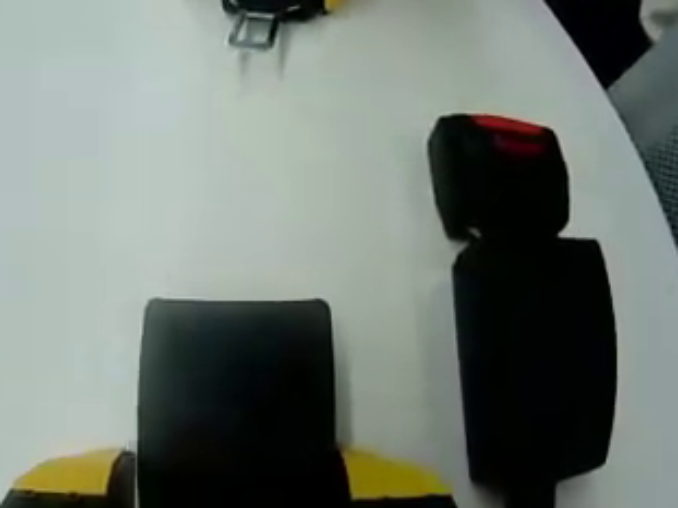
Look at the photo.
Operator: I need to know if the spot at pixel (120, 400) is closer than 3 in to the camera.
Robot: No.
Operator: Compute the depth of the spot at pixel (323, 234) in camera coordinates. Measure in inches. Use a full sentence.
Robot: From where the picture was taken, the spot at pixel (323, 234) is about 6.4 in away.
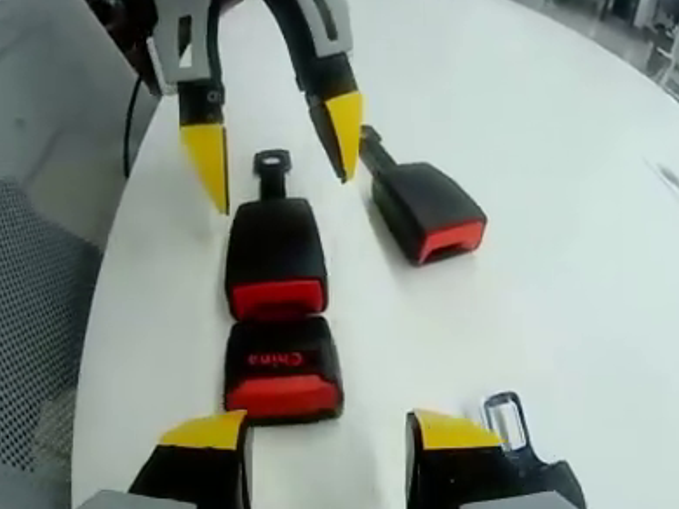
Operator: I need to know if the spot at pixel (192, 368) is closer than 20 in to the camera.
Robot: Yes.
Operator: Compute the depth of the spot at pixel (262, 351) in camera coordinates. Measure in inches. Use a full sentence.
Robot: From where the picture was taken, the spot at pixel (262, 351) is about 6.1 in away.
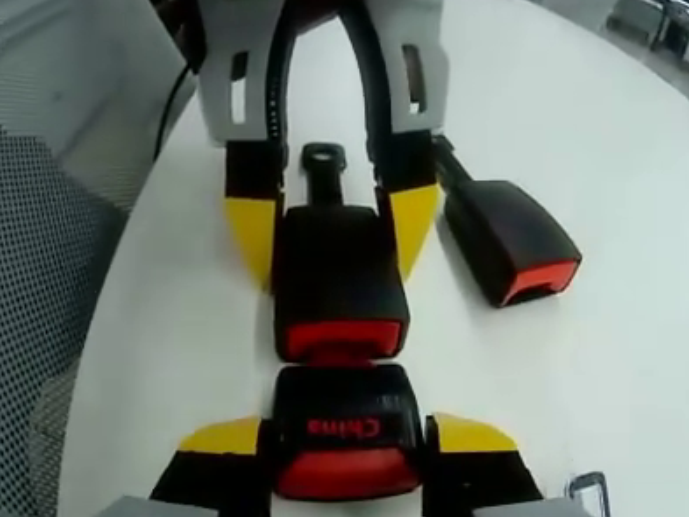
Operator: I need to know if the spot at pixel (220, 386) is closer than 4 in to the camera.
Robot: No.
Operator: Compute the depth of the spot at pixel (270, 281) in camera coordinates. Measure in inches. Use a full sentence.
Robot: From where the picture was taken, the spot at pixel (270, 281) is about 6.4 in away.
